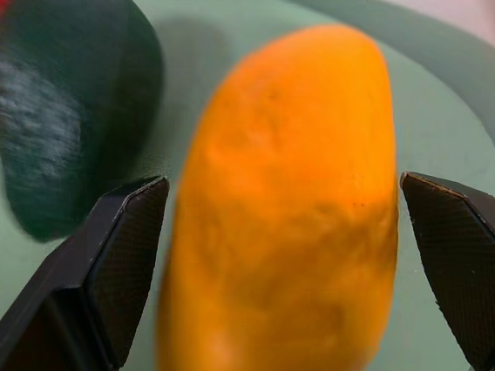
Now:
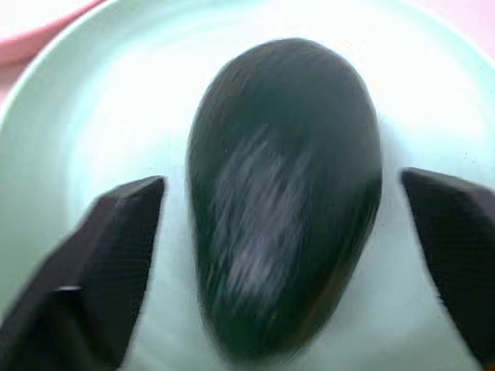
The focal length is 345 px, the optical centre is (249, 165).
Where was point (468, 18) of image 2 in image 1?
out of view
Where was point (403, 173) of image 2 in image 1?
on the gripper
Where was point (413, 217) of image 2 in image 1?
on the gripper
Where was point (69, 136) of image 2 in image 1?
out of view
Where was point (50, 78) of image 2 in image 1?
out of view
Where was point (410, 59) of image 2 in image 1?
out of view
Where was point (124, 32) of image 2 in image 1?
out of view
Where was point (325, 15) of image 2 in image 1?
out of view
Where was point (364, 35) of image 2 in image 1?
out of view
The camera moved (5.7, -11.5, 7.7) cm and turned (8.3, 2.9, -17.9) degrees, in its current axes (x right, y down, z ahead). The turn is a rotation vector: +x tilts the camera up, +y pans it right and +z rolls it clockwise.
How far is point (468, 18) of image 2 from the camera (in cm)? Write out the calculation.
Same point in image 1: out of view, so can't triangulate
Depth ≈ 18.7 cm
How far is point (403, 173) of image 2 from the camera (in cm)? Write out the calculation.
Same point in image 1: it moves with the camera, so can't triangulate
Depth ≈ 10.2 cm
